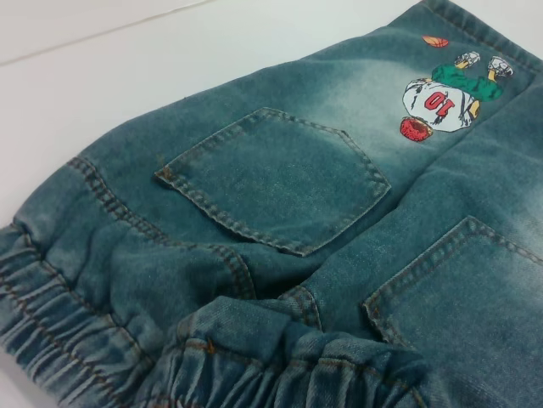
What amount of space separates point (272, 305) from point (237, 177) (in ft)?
0.345

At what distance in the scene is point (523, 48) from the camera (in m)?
0.504

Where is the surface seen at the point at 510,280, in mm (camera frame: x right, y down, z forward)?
(147, 45, 313)

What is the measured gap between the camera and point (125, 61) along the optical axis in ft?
1.340

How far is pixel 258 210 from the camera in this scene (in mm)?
320

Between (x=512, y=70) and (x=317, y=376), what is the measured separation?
0.388 m

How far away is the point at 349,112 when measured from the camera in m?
0.406

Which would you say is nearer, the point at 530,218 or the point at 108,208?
the point at 108,208

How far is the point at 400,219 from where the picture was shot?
1.010ft

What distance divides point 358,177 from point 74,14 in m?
0.281

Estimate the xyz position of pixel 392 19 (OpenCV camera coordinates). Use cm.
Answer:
(13.0, -19.2, 53.4)

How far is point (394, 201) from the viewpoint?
1.126 ft

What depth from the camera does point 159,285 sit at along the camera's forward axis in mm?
262

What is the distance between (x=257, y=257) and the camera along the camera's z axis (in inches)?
10.61

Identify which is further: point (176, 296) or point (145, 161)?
point (145, 161)

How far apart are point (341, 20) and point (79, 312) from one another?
1.269 feet

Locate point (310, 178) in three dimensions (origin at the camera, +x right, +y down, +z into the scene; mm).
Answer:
(30, -19, 344)

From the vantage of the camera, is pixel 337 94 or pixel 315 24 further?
pixel 315 24

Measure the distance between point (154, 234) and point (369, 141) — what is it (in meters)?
0.182

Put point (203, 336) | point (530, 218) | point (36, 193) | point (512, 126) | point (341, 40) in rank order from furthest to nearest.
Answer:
point (341, 40) > point (512, 126) > point (530, 218) > point (36, 193) > point (203, 336)

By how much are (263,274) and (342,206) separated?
8.9 cm

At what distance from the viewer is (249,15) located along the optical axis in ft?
1.607

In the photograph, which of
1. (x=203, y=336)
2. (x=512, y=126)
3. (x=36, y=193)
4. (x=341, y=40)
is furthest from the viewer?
(x=341, y=40)
